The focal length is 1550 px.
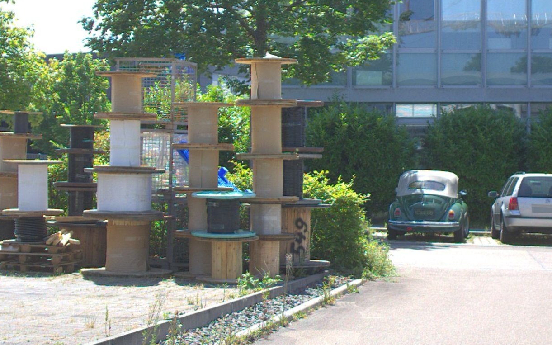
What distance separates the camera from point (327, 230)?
21841mm

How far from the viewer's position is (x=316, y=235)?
2062 centimetres

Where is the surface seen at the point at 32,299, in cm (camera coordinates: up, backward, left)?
(-136, -1676, 264)

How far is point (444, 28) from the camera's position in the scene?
137ft

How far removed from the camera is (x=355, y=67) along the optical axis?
34.6 m

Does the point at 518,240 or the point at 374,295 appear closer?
the point at 374,295

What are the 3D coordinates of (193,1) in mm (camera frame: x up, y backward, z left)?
(3714, -33907, 1804)

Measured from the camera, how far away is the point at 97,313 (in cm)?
1507

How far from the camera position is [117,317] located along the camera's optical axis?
14674mm

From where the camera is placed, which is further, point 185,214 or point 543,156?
point 543,156

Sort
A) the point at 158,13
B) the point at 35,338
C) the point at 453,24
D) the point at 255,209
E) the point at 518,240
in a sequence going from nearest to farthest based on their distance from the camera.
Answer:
the point at 35,338 → the point at 255,209 → the point at 518,240 → the point at 158,13 → the point at 453,24

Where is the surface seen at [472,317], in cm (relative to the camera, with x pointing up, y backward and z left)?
(-156, -1678, -213)

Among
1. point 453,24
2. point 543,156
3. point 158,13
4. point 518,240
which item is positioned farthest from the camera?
point 453,24

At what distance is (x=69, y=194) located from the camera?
22.9 meters

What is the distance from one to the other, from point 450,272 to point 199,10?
31.7 feet

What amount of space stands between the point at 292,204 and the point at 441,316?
338 cm

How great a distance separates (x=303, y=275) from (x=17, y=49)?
82.6ft

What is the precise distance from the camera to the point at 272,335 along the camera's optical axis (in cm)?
1426

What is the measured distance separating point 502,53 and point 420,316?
25664 millimetres

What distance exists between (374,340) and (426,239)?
56.9ft

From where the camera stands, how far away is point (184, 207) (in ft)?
67.9

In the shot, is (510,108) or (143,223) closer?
(143,223)

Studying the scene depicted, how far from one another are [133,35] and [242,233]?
49.5ft
